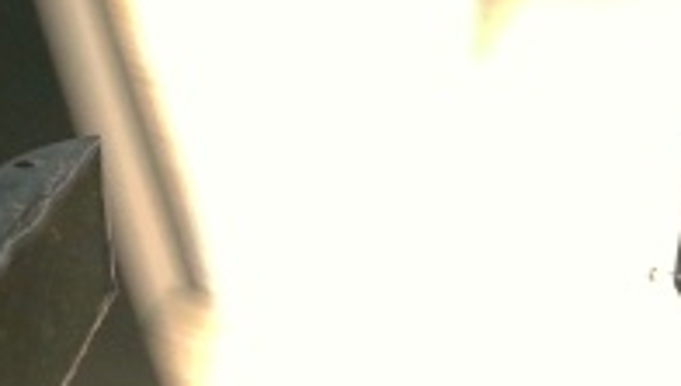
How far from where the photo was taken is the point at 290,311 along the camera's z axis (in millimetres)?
184

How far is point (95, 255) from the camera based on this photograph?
9.2cm

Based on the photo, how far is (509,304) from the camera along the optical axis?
0.179 meters

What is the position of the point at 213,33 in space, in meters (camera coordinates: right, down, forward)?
(-0.047, -0.060, 0.276)

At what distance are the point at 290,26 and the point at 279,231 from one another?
10.0 cm

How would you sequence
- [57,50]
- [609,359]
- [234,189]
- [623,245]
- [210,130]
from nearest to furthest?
[57,50], [609,359], [623,245], [234,189], [210,130]

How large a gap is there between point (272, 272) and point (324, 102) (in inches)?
2.70

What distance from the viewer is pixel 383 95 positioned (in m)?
0.239

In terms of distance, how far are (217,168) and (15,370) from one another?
15.3 cm

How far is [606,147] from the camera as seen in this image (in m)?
0.212

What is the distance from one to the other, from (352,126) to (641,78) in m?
0.090

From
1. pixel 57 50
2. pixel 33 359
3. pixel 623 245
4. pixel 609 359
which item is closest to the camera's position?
pixel 33 359

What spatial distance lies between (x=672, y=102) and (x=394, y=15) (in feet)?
0.326

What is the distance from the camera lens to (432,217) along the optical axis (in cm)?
20.1

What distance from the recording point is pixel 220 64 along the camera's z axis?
26.1cm

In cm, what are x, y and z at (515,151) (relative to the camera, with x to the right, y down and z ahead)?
(5.0, -1.2, 21.5)

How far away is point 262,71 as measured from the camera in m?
0.256

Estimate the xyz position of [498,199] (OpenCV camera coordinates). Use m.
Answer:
(0.042, 0.002, 0.202)

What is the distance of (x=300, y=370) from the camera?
172mm

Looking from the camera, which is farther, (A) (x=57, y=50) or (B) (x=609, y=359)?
(B) (x=609, y=359)

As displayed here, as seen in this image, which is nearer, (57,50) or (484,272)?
(57,50)

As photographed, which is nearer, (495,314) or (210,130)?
(495,314)
